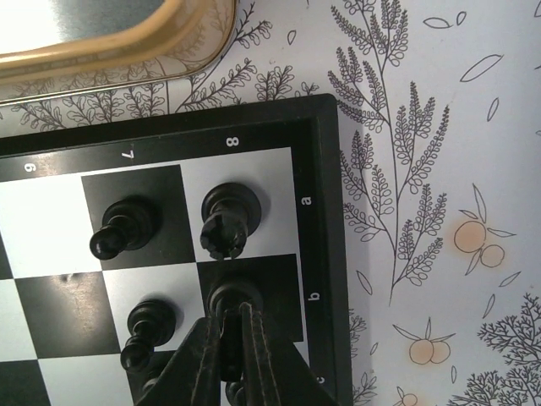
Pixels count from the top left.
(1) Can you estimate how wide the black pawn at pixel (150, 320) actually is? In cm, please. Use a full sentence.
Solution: The black pawn at pixel (150, 320) is approximately 1.3 centimetres in width.
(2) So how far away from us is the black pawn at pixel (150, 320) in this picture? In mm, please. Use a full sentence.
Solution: From the viewpoint of this photo, the black pawn at pixel (150, 320) is 114 millimetres away.
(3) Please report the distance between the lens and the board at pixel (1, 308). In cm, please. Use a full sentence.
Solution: The depth of the board at pixel (1, 308) is 12.5 centimetres.
